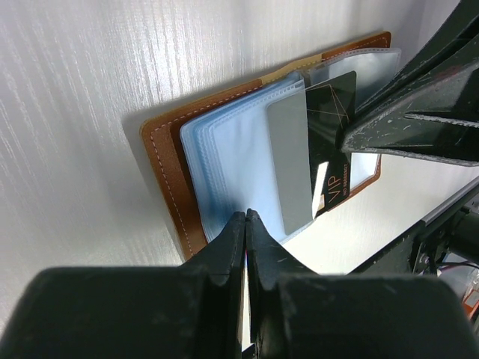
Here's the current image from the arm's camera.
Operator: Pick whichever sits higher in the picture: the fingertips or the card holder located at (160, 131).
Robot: the card holder located at (160, 131)
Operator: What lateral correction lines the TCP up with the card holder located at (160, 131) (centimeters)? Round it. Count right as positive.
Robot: -3
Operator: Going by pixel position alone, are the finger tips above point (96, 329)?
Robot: yes
